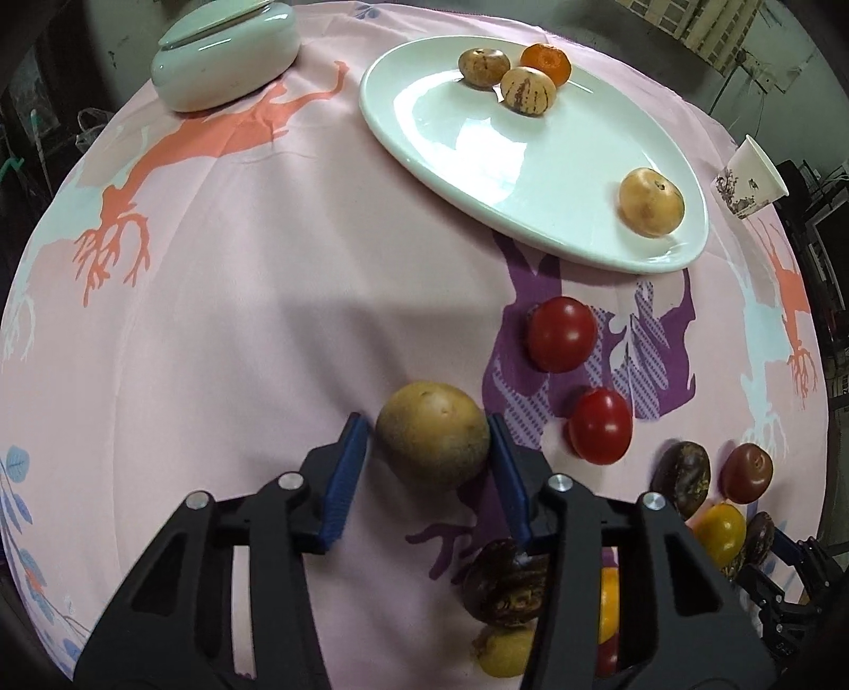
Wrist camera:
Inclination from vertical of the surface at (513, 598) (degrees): 79 degrees
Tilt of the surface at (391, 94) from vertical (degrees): 48 degrees
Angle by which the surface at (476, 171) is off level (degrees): 2 degrees
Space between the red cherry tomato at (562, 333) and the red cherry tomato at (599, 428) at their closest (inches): 0.4 inches
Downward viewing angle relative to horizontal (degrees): 73 degrees
